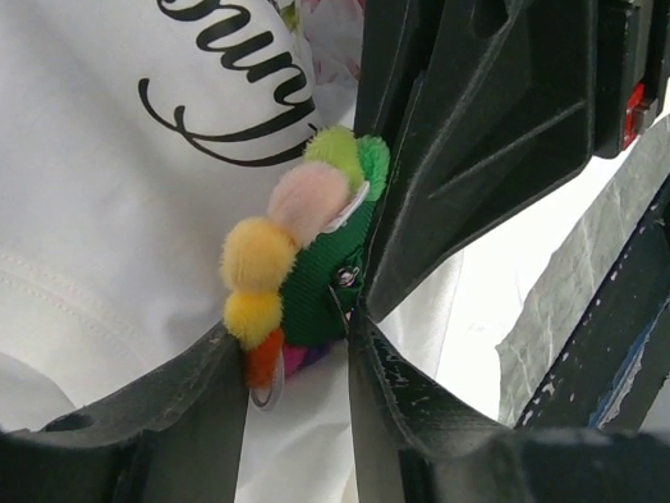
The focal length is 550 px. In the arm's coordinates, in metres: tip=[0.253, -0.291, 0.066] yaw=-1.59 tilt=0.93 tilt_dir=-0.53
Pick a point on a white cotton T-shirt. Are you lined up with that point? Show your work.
White cotton T-shirt: pixel (50, 113)
Spot straight below the gripper: (299, 322)
Gap right in the picture: about -0.054 m
Gap up in the picture: about 0.057 m
Picture right, in the arm's axes = (cos(yaw), sin(yaw)) = (cos(-1.59), sin(-1.59)) = (-0.019, -1.000)
Picture up, in the arm's axes = (-sin(yaw), cos(yaw)) = (1.000, -0.019)
Move = gap right * picture right + gap up * picture up = -0.054 * (-0.019, -1.000) + 0.057 * (1.000, -0.019) = (0.058, 0.053) m
Goal = tip + move = (0.253, -0.291) + (0.058, 0.053) = (0.311, -0.238) m
Distance to move = sqrt(0.058^2 + 0.053^2) = 0.079 m
Lined up (within 0.02 m)? 0.079 >= 0.02, so no
